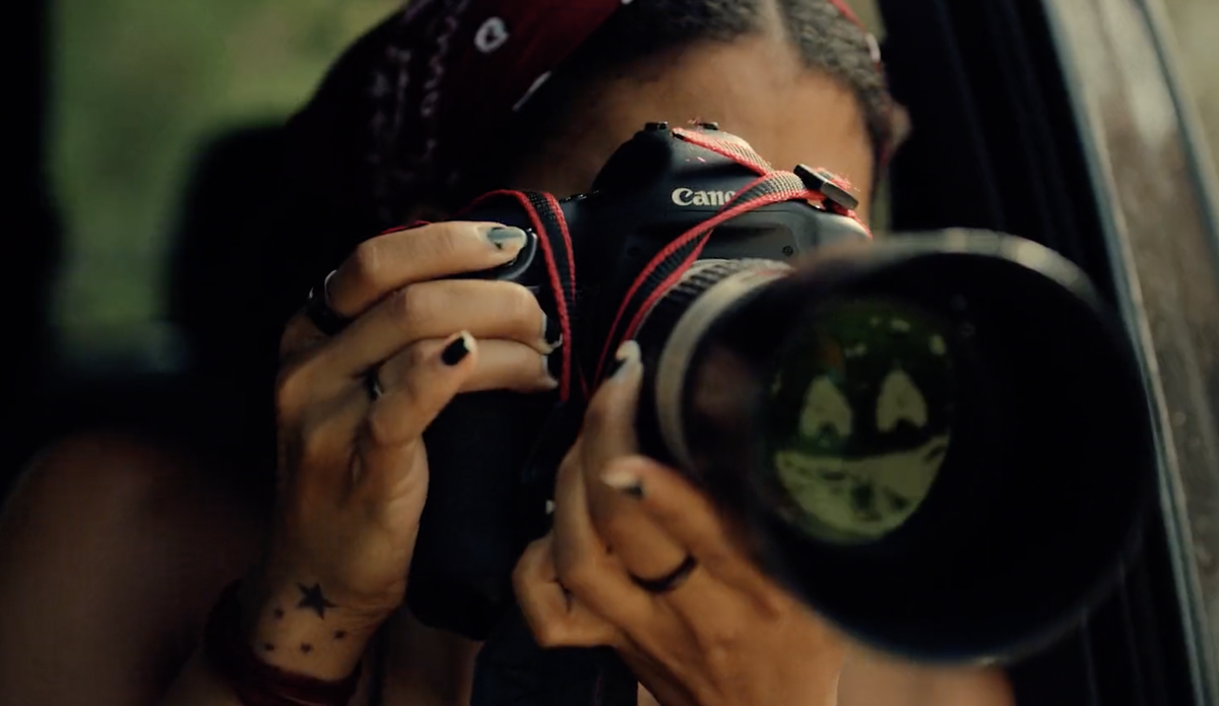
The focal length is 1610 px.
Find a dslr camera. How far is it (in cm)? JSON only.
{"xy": [816, 403], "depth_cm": 44.8}
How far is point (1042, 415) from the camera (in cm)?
47.0
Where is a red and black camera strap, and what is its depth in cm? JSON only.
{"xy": [659, 263], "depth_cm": 51.6}
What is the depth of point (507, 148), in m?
0.68
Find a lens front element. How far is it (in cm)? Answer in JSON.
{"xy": [858, 419], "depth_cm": 45.2}
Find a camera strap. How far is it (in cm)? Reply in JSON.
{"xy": [703, 231], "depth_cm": 52.1}
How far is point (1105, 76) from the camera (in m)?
0.71
